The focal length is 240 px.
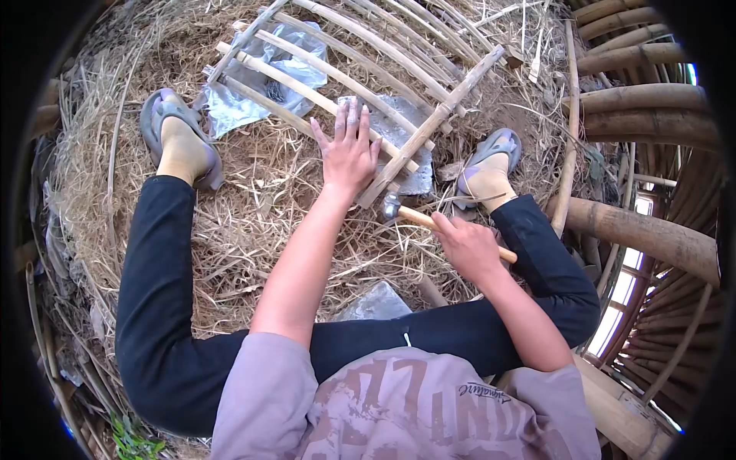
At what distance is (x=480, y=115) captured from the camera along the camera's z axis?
0.501 meters

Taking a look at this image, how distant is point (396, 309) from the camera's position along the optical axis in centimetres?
53.6

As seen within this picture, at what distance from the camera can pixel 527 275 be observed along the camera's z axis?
0.455 meters

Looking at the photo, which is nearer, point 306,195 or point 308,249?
point 308,249

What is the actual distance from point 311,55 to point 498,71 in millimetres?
553

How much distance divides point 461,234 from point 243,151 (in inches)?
18.21

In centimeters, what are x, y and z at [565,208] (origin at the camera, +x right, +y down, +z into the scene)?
(51.8, -7.9, 48.1)

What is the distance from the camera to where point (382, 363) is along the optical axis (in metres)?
0.252

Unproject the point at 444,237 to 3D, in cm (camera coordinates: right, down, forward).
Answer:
(11.5, 0.1, 37.4)

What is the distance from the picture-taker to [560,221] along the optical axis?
472 millimetres

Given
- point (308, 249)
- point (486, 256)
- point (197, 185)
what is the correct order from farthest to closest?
point (197, 185) > point (486, 256) > point (308, 249)

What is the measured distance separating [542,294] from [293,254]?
0.508m

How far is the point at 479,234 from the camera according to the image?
353 mm

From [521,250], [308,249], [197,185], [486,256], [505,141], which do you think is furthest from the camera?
[505,141]

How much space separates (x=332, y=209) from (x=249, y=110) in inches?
11.28

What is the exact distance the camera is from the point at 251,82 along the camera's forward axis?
14.90 inches

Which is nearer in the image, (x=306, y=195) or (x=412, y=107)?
(x=412, y=107)

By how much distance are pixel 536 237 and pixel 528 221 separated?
0.124 ft

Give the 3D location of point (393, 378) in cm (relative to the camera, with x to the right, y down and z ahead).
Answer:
(2.3, 16.4, 23.9)

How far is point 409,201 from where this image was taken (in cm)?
55.3

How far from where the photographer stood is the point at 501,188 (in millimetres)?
473

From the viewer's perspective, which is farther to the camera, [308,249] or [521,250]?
[521,250]

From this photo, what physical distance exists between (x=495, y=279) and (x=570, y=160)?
1.645 feet
